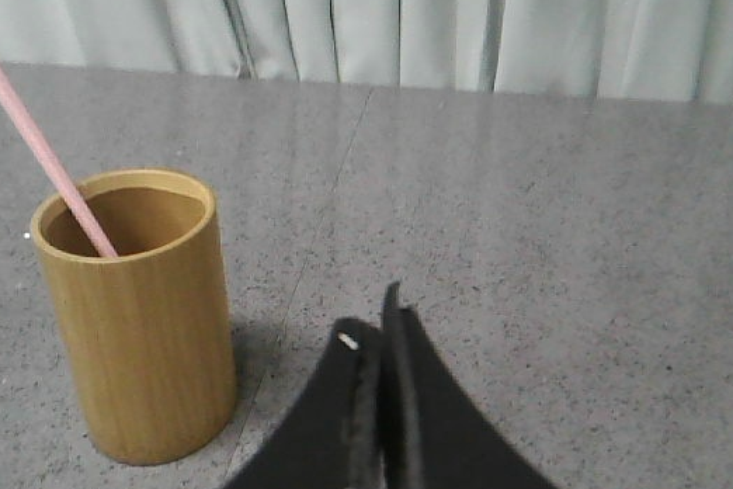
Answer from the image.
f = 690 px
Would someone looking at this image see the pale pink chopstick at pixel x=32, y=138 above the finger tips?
Yes.
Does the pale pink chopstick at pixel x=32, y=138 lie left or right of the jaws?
To line up with the pale pink chopstick at pixel x=32, y=138, the gripper must shift left.
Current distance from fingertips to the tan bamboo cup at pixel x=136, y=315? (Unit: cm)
The distance separating the tan bamboo cup at pixel x=136, y=315 from the fingertips is 22.0 cm.
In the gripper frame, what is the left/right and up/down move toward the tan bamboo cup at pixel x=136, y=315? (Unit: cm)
To center the tan bamboo cup at pixel x=136, y=315 on the tool axis, the gripper moves 10.6 cm to the left and 9.4 cm down.
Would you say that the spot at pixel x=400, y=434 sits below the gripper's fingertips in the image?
Yes.
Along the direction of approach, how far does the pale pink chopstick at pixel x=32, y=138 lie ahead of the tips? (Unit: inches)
Ignoring sideways offset, the pale pink chopstick at pixel x=32, y=138 is ahead of the fingertips along the gripper's pointing direction by 8.3 in.
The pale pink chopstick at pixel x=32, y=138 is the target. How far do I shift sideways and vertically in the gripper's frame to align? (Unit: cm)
In gripper coordinates, pointing the fingers straight at the pale pink chopstick at pixel x=32, y=138 calls for a shift of 15.8 cm to the left and 2.5 cm down.
